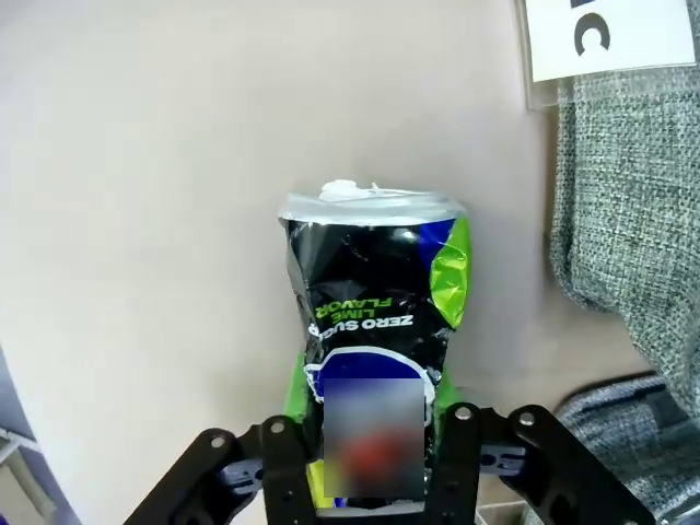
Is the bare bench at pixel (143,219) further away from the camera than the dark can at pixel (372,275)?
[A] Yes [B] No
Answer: A
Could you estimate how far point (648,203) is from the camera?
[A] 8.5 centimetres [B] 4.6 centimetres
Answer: A
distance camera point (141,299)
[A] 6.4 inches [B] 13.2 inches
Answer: A
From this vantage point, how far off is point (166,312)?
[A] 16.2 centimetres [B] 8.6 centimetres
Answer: A
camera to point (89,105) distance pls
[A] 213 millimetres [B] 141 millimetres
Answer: B
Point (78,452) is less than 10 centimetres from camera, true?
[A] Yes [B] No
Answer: B
